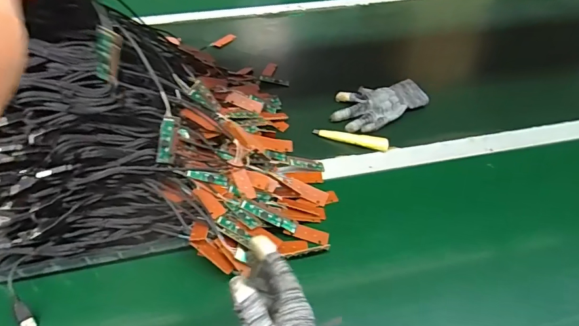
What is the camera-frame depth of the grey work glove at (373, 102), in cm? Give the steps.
Opposite edges: (329, 119), (426, 93)
True span across the line of sight: about 17.9 cm
Span in the image = sqrt((426 - 329)^2 + (119 - 93)^2) = 100 px
Focal length: about 410 px
Distance = focal length * true span / span in the image = 410 * 17.9 / 100 = 73.4 cm
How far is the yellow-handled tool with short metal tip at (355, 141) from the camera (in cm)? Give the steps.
Opposite edges: (312, 132), (388, 145)
True span across the line of sight: about 12.6 cm
Span in the image = sqrt((388 - 312)^2 + (145 - 132)^2) = 77 px
Distance = focal length * true span / span in the image = 410 * 12.6 / 77 = 67.1 cm
